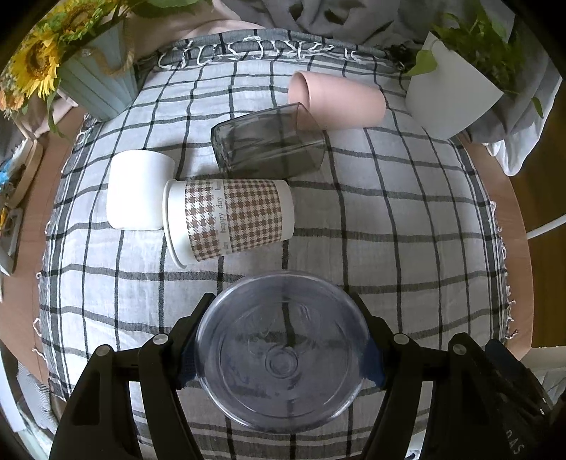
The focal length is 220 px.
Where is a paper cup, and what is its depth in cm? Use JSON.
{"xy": [211, 219], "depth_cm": 14.0}
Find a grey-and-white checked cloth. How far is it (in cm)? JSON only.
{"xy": [396, 221], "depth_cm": 21.1}
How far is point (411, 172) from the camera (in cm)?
23.1
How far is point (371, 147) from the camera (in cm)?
23.7
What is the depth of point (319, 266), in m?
0.194
